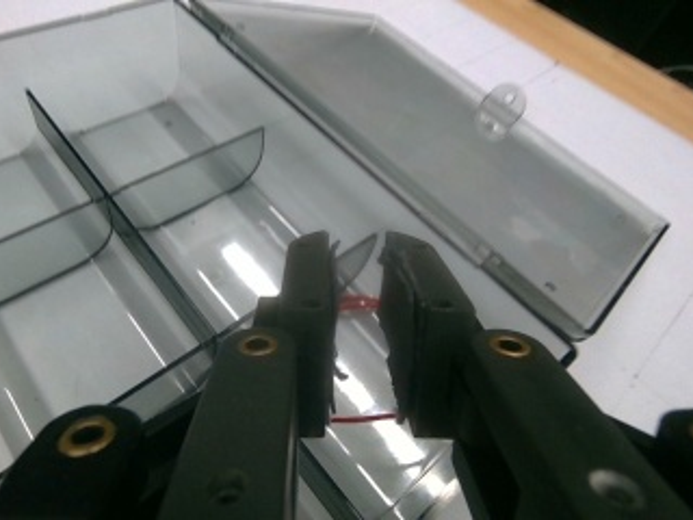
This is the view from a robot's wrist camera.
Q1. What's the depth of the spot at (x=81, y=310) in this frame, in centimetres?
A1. roughly 14.1 centimetres

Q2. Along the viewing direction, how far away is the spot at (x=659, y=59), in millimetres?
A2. roughly 1353 millimetres

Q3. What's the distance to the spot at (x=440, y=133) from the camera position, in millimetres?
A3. roughly 224 millimetres

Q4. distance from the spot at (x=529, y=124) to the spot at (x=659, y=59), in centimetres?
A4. roughly 144.4 centimetres

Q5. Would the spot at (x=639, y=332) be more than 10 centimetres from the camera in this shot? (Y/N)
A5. Y

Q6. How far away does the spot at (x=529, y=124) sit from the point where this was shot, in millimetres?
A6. roughly 239 millimetres

